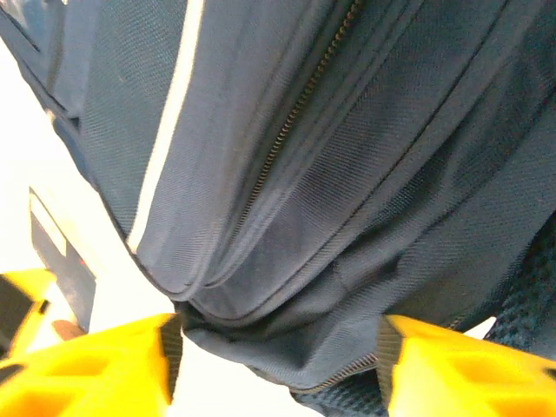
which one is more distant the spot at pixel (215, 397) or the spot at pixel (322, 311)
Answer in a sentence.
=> When the spot at pixel (215, 397) and the spot at pixel (322, 311) are compared by camera distance, the farther is the spot at pixel (215, 397).
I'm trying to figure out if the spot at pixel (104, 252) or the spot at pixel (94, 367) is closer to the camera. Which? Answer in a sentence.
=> Weighing the spot at pixel (104, 252) against the spot at pixel (94, 367) for camera distance, the nearer is the spot at pixel (94, 367).
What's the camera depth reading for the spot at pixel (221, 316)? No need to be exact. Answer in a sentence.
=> Along the camera's viewing axis, the spot at pixel (221, 316) is 14 cm out.
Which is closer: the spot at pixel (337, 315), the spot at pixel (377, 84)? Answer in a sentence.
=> The spot at pixel (337, 315) and the spot at pixel (377, 84) differ in depth, and the closer of them is the spot at pixel (377, 84).
